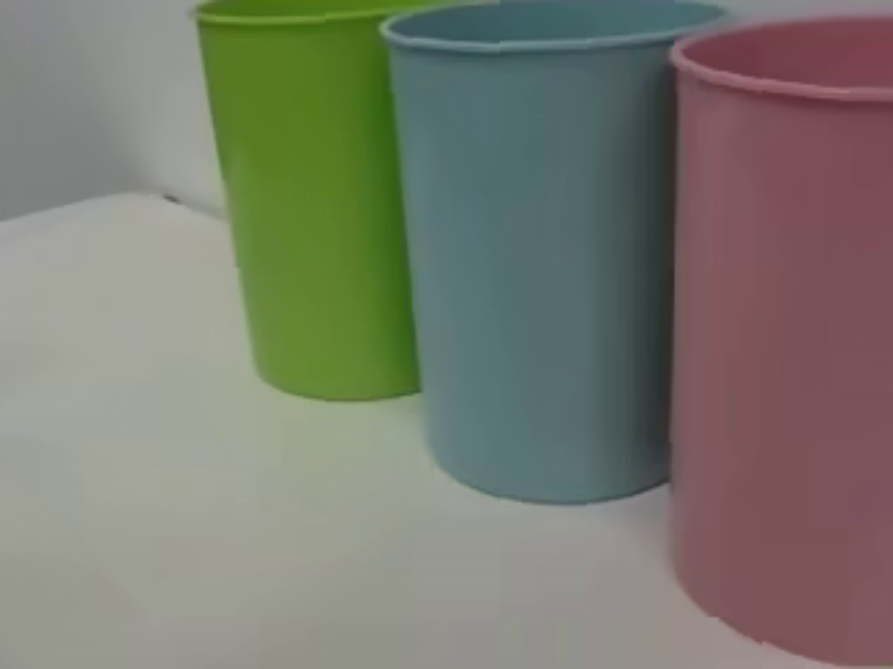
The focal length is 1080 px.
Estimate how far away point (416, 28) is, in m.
0.539
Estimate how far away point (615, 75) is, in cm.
43.3
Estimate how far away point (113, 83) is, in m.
1.082
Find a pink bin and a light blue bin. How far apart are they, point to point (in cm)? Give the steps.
Pink bin: at (886, 299), depth ≈ 35.2 cm
Light blue bin: at (539, 178), depth ≈ 45.7 cm
Difference in the image plane ≈ 12.4 cm
Depth difference = 45.7 - 35.2 = 10.5 cm
Total distance = sqrt(difference in the image plane^2 + depth difference^2) = sqrt(12.4^2 + 10.5^2) = 16.2 cm
